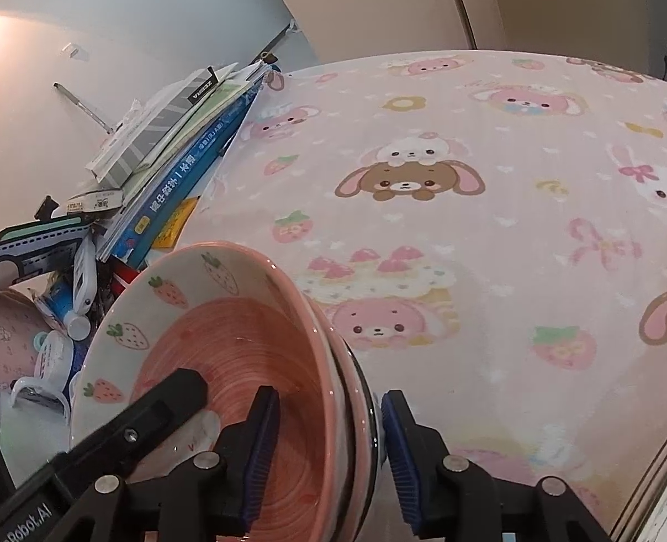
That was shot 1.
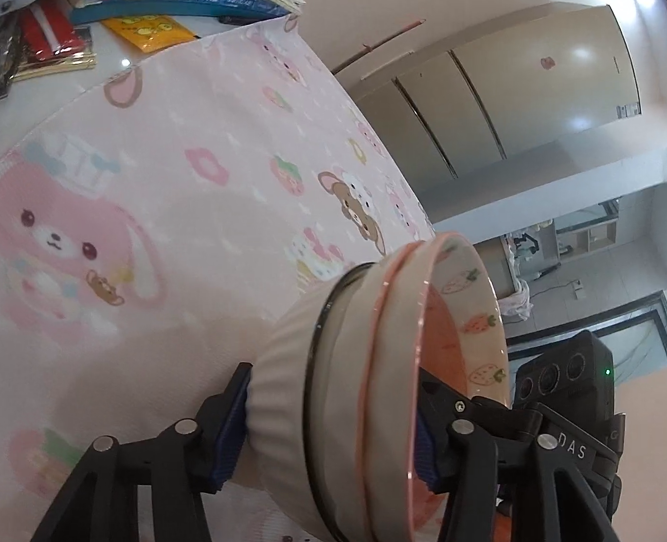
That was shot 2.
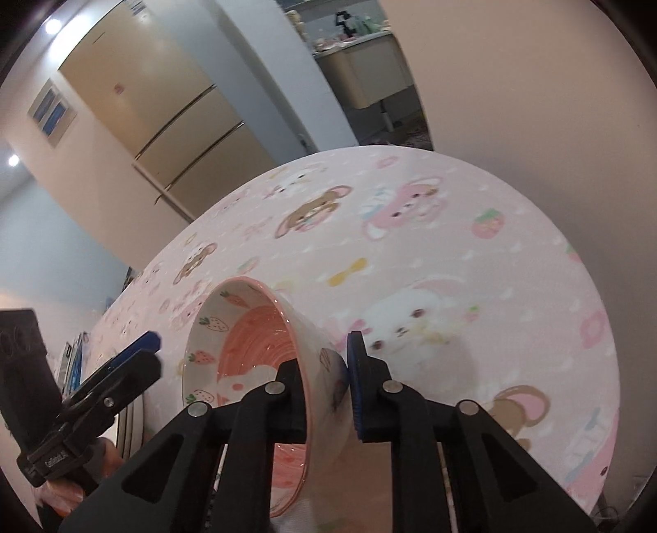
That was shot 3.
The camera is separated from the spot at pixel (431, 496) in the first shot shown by 6 cm.
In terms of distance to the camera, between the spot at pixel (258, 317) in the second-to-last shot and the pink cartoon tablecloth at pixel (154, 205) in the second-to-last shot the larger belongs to the spot at pixel (258, 317) in the second-to-last shot.
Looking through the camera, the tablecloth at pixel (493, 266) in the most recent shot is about 16 cm away.
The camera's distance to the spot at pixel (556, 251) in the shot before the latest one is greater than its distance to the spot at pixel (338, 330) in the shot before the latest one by 185 cm.
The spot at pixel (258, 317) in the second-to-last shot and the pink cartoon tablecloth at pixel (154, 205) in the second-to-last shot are 7 cm apart.
